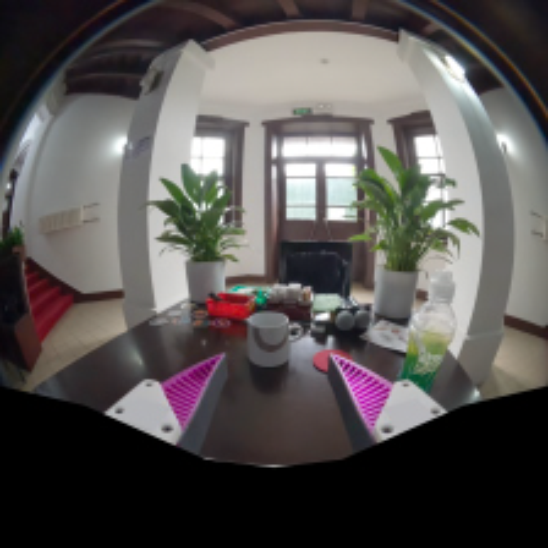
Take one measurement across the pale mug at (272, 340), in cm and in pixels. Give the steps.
Actual size: about 7.7 cm
Edge pixels: (248, 340), (287, 340)
Apparent size = 287 - 248 = 39 px
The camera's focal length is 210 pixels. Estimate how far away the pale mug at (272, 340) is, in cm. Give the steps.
Distance from the camera = focal length * actual size / apparent size = 210 * 7.7 / 39 = 41.5 cm
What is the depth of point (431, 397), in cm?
24.7
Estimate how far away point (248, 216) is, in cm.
363.5
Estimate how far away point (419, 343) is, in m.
0.21
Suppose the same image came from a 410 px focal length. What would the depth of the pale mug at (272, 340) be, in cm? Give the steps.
Distance from the camera = focal length * actual size / apparent size = 410 * 7.7 / 39 = 80.9 cm
